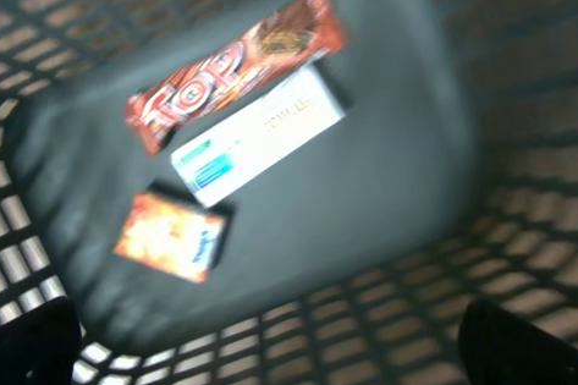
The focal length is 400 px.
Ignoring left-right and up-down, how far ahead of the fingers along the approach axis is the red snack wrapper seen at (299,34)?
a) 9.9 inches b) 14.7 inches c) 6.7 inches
a) 9.9 inches
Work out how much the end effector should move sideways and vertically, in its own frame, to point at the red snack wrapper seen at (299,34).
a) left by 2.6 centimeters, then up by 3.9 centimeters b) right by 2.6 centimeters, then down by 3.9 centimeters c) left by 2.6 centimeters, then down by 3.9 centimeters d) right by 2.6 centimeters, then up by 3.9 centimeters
d) right by 2.6 centimeters, then up by 3.9 centimeters
